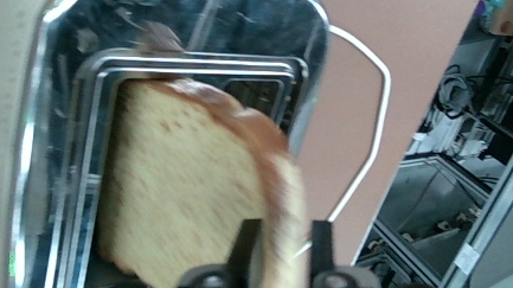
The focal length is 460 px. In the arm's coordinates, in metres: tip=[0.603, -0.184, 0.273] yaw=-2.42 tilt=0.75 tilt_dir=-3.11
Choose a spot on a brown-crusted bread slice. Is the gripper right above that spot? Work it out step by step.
Brown-crusted bread slice: pixel (193, 192)
Where the gripper would land: (290, 248)
Error right in the image ≈ -0.016 m
Error up in the image ≈ -0.003 m
Image right, in the arm's axes = (cos(yaw), sin(yaw)) = (cos(-2.42), sin(-2.42)) = (-0.751, -0.661)
Image up, in the arm's axes = (-sin(yaw), cos(yaw)) = (0.661, -0.751)
Move = error right × image right + error up × image up = -0.016 × (-0.751, -0.661) + (-0.003) × (0.661, -0.751) = (0.010, 0.013) m
Goal = tip + move = (0.603, -0.184) + (0.010, 0.013) = (0.613, -0.171) m
Length of the move = √(0.010² + 0.013²) = 0.016 m
Lined up (within 0.02 m)? 0.016 < 0.02, so yes
